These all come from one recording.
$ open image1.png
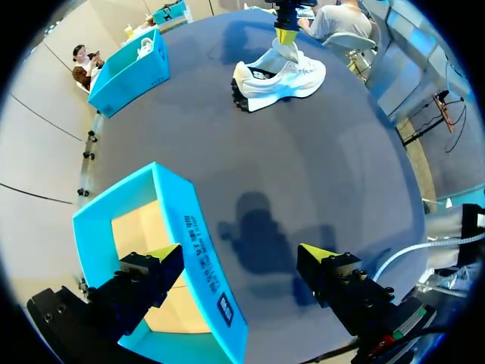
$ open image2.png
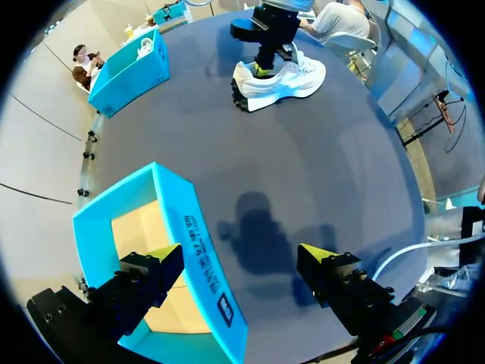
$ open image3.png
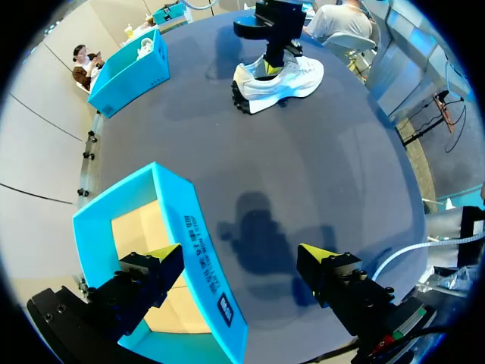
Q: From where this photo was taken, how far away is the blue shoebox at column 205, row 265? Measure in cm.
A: approximately 23.6 centimetres
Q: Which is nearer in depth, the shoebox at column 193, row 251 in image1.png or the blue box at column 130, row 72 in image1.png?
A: the shoebox
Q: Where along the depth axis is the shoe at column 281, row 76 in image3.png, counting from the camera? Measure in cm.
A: approximately 28.2 centimetres
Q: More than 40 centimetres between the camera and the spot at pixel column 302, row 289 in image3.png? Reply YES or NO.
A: NO
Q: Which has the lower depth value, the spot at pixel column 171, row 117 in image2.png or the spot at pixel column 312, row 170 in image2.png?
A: the spot at pixel column 312, row 170 in image2.png
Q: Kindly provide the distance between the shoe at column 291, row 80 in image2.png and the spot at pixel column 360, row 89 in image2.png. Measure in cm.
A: approximately 30.6 centimetres
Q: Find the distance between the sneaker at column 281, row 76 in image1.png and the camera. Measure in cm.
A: approximately 27.9 centimetres
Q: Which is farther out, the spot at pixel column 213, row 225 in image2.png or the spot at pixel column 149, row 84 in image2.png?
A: the spot at pixel column 149, row 84 in image2.png
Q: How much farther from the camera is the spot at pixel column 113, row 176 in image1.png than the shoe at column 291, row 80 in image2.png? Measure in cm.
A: 7.5 centimetres
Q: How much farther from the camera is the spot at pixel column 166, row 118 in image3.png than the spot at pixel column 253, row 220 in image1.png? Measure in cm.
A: 7.7 centimetres
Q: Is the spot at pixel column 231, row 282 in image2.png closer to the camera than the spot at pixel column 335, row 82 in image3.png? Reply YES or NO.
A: YES
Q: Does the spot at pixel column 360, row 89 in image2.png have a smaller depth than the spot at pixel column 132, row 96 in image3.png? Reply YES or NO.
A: YES
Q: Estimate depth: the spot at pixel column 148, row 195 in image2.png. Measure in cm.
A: approximately 29.0 centimetres
